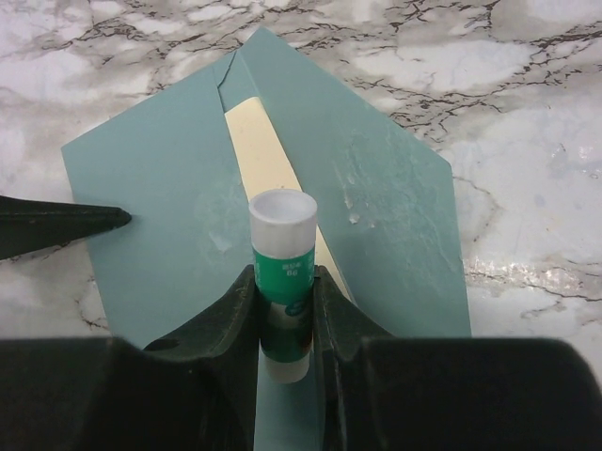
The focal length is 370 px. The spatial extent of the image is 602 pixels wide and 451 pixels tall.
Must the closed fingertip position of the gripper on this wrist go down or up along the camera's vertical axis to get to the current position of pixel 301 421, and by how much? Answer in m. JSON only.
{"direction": "down", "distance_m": 0.058}

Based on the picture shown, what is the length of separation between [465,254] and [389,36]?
107 mm

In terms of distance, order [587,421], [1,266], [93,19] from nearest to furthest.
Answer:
[587,421], [1,266], [93,19]

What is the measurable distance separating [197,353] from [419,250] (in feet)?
0.350

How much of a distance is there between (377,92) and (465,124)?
1.62 inches

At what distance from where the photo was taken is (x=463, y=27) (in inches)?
6.54

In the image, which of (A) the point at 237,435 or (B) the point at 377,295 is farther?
(B) the point at 377,295

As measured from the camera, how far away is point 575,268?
138 mm

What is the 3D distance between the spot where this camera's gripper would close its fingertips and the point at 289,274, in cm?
4.0

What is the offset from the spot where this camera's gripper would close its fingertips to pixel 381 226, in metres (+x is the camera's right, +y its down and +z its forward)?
(0.039, -0.020, 0.007)

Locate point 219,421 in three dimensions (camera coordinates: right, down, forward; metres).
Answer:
(-0.016, 0.038, 0.072)

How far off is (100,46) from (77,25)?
0.024m

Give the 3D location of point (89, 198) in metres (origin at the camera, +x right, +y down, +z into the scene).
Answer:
(-0.110, -0.015, 0.189)

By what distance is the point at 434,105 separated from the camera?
162 mm

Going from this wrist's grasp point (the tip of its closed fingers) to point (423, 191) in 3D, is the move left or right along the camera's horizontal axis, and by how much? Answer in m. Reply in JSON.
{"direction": "right", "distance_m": 0.056}

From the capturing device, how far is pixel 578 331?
0.440 ft

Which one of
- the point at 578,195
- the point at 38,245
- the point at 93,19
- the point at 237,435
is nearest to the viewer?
the point at 237,435

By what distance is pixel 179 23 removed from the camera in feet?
0.655

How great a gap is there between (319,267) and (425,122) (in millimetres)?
79

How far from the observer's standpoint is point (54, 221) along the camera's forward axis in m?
0.156

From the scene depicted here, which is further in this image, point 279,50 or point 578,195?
point 279,50

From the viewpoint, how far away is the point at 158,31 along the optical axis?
20.1 centimetres

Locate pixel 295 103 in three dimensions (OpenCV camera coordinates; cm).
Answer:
(-0.4, -5.9, 17.6)

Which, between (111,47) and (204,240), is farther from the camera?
(111,47)

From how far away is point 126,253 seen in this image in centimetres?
17.9

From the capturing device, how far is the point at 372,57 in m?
0.172

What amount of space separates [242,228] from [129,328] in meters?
0.071
